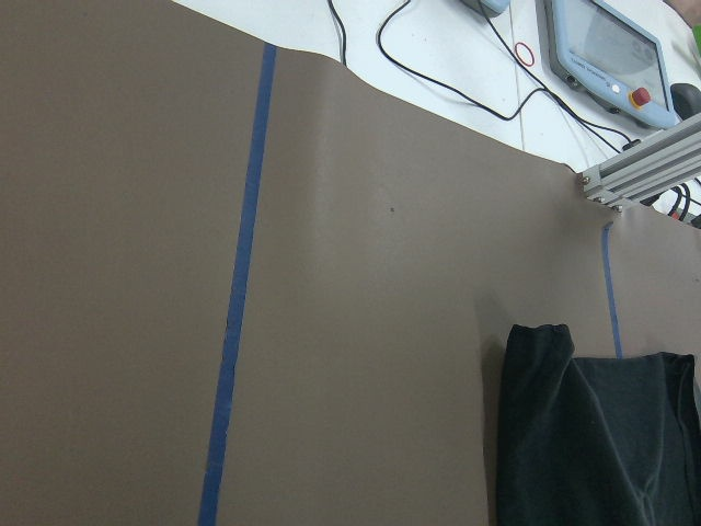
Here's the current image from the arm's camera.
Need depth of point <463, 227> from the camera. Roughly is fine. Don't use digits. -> four hundred fifty-eight millimetres
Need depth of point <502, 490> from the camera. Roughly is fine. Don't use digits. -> three hundred ninety-one millimetres
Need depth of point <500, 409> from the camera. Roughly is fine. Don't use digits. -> four hundred sixteen millimetres
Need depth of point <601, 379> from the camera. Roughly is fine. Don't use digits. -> four hundred ninety millimetres
